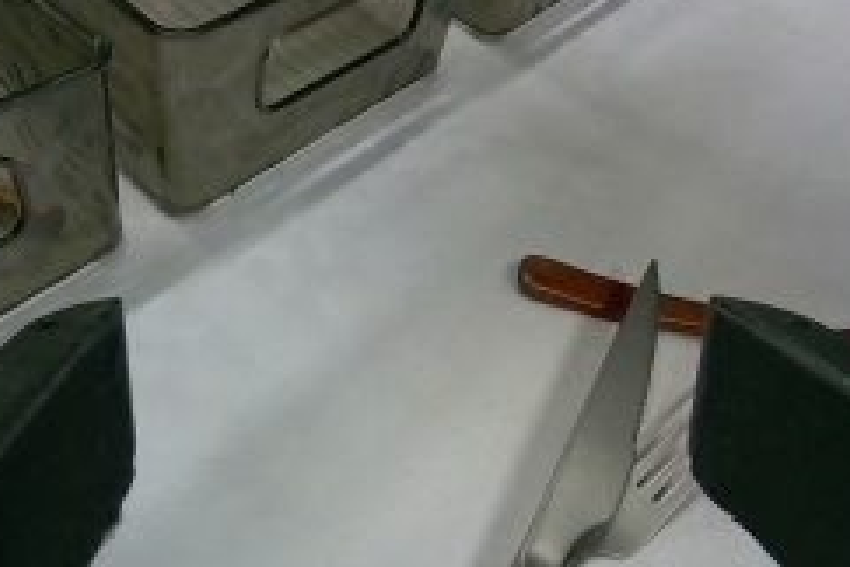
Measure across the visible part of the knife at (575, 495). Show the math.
Real size ≈ 2.0 cm
Edge pixels: (550, 483), (613, 513)
Apparent size = √((613 − 550)² + (513 − 483)²) = 70 px
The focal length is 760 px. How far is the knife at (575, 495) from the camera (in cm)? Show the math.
Depth = focal length × real size ÷ apparent size = 760 × 2.0 ÷ 70 = 21.7 cm
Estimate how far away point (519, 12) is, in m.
0.358
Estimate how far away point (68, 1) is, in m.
0.229
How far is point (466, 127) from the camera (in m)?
0.321
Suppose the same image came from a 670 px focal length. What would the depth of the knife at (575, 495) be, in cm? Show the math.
Depth = focal length × real size ÷ apparent size = 670 × 2.0 ÷ 70 = 19.1 cm
